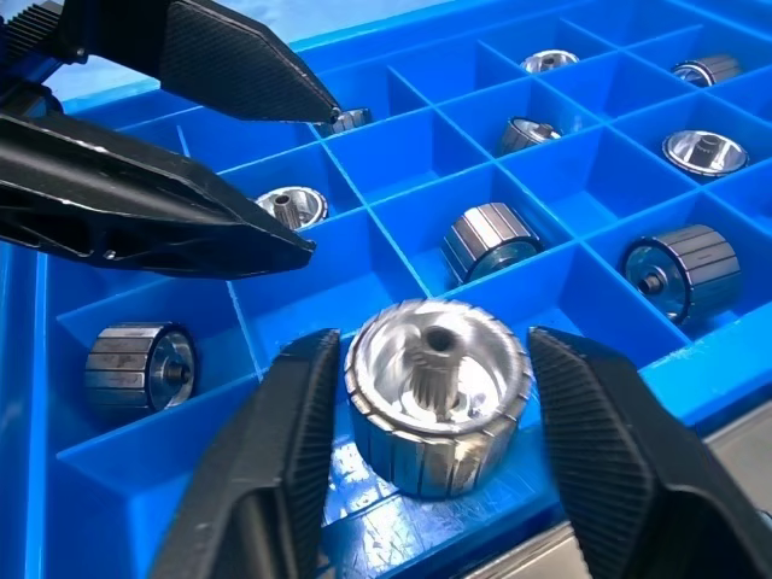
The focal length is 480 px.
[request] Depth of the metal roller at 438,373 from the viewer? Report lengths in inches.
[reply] 3.6
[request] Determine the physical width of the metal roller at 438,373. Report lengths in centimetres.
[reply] 3.4
